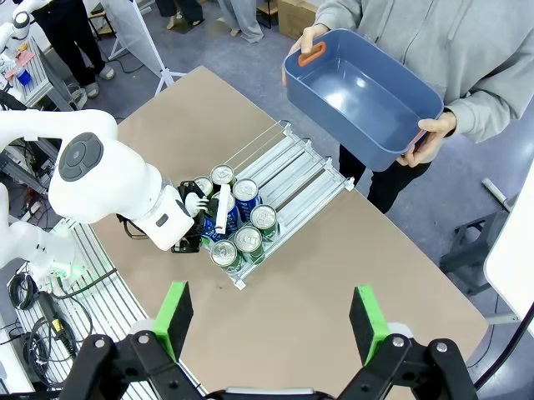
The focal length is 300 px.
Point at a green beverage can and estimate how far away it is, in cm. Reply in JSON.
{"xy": [264, 220], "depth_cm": 57.9}
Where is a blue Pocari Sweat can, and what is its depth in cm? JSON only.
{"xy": [245, 187], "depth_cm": 60.0}
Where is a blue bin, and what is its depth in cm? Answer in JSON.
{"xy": [365, 99], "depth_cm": 59.7}
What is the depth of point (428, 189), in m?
1.659
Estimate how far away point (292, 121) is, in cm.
188.5
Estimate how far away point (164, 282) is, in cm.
68.7
